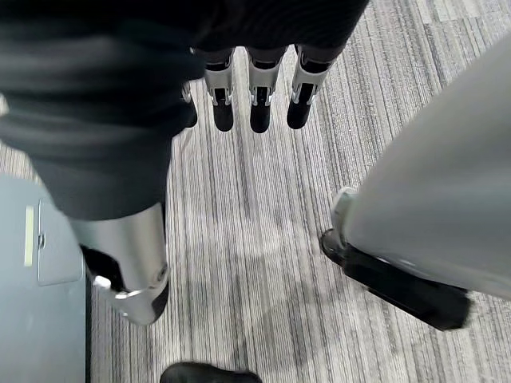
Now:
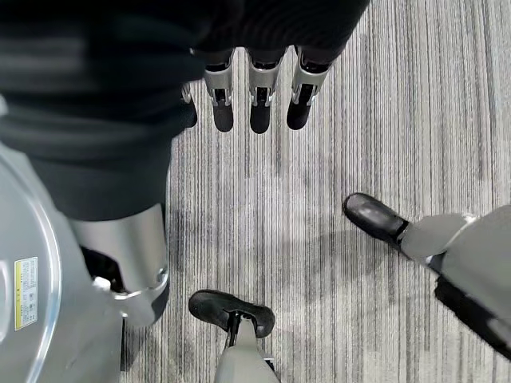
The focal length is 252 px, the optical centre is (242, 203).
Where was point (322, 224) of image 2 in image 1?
[302, 266]
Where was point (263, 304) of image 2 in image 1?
[246, 371]
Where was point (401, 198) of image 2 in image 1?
hidden
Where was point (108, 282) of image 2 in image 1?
on the gripper
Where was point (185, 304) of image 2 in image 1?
[156, 382]
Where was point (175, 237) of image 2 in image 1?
hidden
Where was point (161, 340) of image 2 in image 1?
out of view
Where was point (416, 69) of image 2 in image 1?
[370, 100]
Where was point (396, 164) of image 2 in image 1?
hidden
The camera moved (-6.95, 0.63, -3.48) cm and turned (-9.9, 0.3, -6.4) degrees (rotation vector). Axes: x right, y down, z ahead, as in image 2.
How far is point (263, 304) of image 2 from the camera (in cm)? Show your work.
Match in image 1: (246, 371)
Lens distortion: small
Without the rotation = (246, 371) rotated by (9.9, -0.3, 6.4) degrees = (230, 314)
Shift in x = 230 - 263 = -33 px
Pixels from centre = 230 - 242 = -12 px
Depth = (focal length × move right - pixels from centre × move ahead) / shift = (252 × (-6.95) - (-12) × (-3.48)) / (-33) = (-1751.4 - 41.76) / (-33) = -1793.16 / (-33) = 54.3 cm
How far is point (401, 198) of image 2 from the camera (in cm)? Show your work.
Match in image 1: hidden, so can't triangulate
Depth by eye ≈ 53.4 cm
